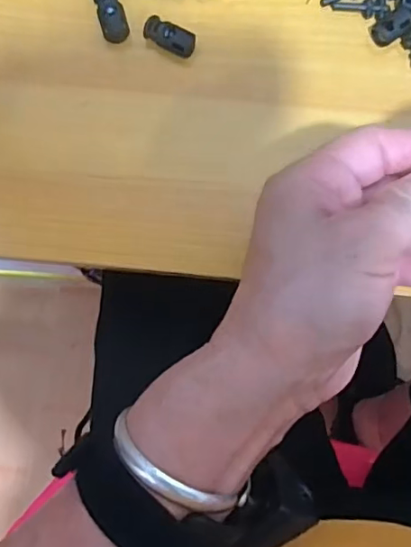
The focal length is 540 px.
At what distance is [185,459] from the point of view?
0.19 m

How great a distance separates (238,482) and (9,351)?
0.66 metres

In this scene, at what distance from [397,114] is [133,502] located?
226 millimetres

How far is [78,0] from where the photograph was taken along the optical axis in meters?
0.29

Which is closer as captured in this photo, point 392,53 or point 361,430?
point 392,53

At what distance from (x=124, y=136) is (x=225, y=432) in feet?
0.54

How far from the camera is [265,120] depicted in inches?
11.08

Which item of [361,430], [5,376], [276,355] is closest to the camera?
[276,355]

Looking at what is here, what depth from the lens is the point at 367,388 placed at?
72.1 centimetres

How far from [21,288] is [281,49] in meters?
0.59

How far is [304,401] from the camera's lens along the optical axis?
7.80 inches

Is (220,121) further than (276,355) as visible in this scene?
Yes

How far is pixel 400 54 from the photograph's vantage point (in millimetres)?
286

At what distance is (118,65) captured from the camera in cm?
29.1

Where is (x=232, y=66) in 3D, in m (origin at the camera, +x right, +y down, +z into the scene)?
(0.015, -0.111, 0.286)

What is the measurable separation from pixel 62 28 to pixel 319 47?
140 millimetres

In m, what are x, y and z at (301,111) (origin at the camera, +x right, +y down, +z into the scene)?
(0.051, -0.086, 0.282)

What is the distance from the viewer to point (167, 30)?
0.28m

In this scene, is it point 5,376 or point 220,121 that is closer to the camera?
point 220,121

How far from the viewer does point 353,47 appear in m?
0.29

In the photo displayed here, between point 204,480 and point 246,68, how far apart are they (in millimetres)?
206

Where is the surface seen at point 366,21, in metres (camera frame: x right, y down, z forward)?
(0.087, -0.136, 0.287)

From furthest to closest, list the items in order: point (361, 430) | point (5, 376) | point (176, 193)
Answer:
1. point (5, 376)
2. point (361, 430)
3. point (176, 193)
